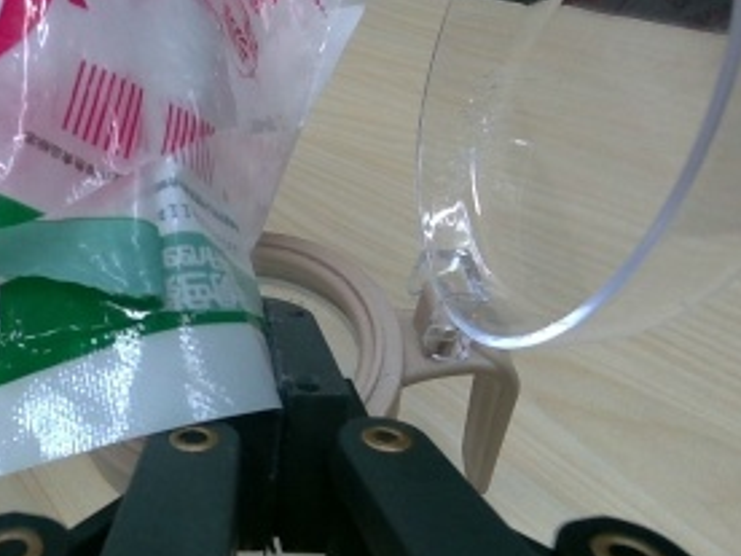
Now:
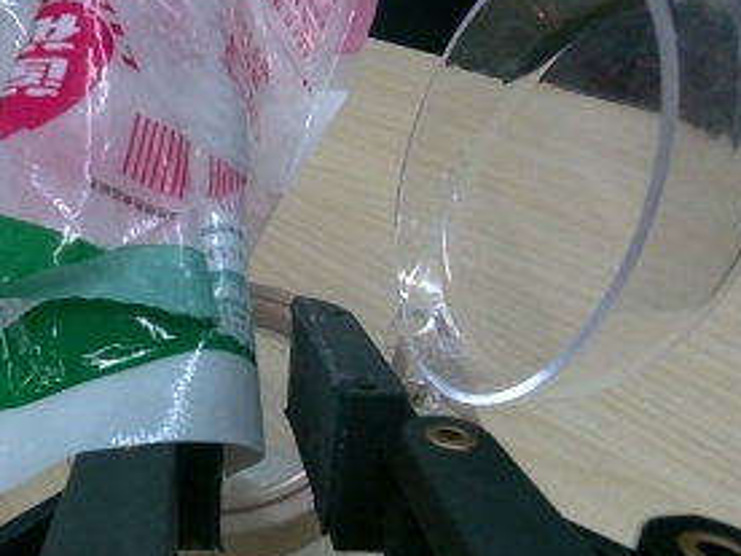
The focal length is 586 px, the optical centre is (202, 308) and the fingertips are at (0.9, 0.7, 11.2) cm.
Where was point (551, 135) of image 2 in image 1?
[587, 64]
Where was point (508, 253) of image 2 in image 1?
[543, 192]
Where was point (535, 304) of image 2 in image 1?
[573, 242]
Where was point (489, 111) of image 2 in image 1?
[515, 41]
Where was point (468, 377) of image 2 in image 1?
[499, 319]
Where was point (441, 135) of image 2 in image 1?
[462, 69]
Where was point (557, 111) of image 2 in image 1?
[592, 37]
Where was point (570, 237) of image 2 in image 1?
[612, 170]
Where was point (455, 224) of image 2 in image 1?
[483, 161]
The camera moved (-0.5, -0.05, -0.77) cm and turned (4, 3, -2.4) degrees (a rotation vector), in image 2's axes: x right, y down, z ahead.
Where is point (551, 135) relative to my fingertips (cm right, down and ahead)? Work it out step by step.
Same point in image 1: (587, 64)
Lens distortion: small
With the camera's turn undone = (587, 64) rotated by (-4, -3, 2.4) degrees = (544, 132)
Parallax in x = 544 − 551 = -7 px, too small to triangulate
Depth ≈ 12.7 cm
Right of the camera = (x − centre x) × depth ÷ focal length = (551 − 202) × 12.7 ÷ 586 = 7.6 cm
Down from the camera = (y − centre y) × depth ÷ focal length = (135 − 308) × 12.7 ÷ 586 = -3.7 cm
From the fingertips = (right, down, depth) − fingertips = (7.6, -3.7, 12.7) − (0.9, 0.7, 11.2) = (6.7, -4.4, 1.5) cm
Would closing now pinch that exact spot? no
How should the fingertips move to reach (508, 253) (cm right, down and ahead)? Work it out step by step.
Same point in image 1: (543, 192)
Lens distortion: small
With the camera's turn undone = (543, 192) rotated by (-4, -3, 2.4) degrees = (503, 250)
Parallax in x = 503 − 508 = -5 px, too small to triangulate
Depth ≈ 13.5 cm
Right of the camera = (x − centre x) × depth ÷ focal length = (508 − 202) × 13.5 ÷ 586 = 7.0 cm
Down from the camera = (y − centre y) × depth ÷ focal length = (253 − 308) × 13.5 ÷ 586 = -1.3 cm
From the fingertips = (right, down, depth) − fingertips = (7.0, -1.3, 13.5) − (0.9, 0.7, 11.2) = (6.1, -2.0, 2.3) cm
Would closing now pinch that exact spot? no
